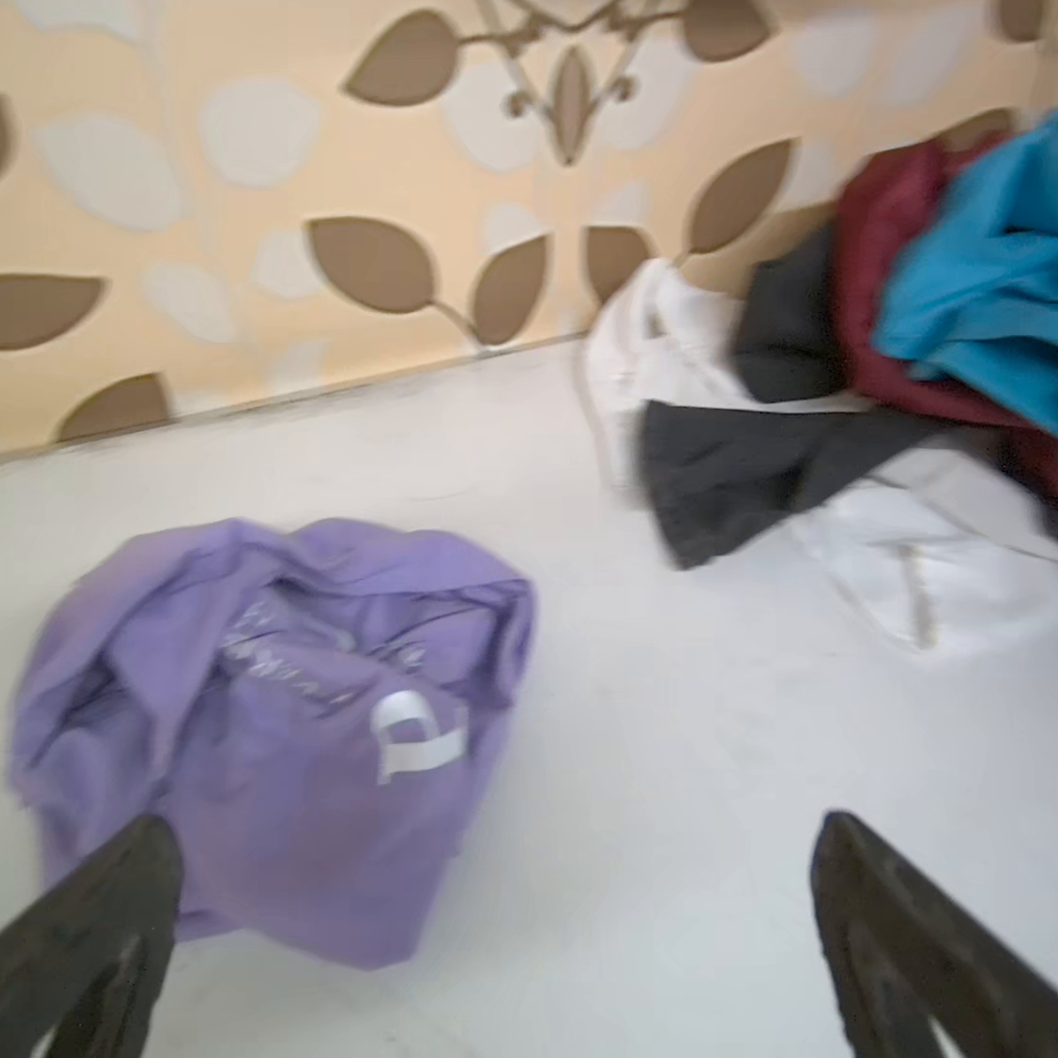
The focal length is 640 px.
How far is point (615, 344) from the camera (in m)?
0.529
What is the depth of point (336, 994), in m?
0.257
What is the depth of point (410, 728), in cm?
26.4
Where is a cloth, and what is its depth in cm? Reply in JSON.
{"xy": [269, 687], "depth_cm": 27.1}
